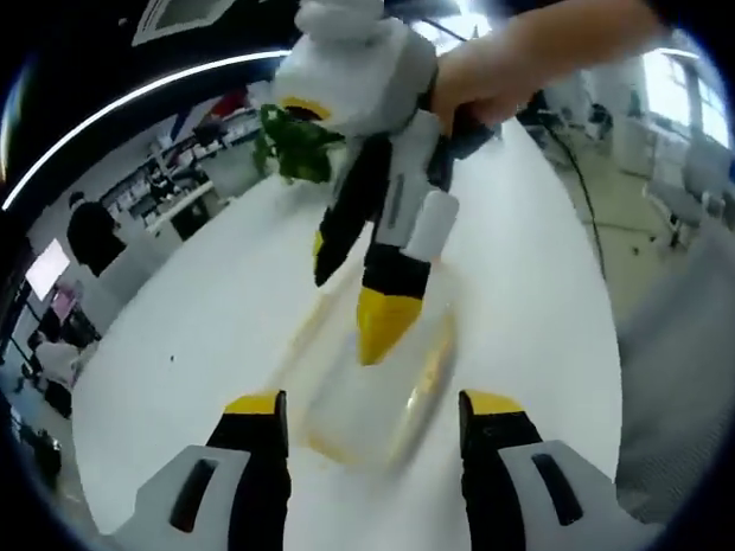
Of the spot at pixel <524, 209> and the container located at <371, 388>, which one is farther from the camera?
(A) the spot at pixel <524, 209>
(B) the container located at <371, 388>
(A)
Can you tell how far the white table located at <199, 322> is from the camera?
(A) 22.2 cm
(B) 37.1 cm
(B)
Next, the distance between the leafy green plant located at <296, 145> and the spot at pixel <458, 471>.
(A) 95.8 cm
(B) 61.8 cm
(B)
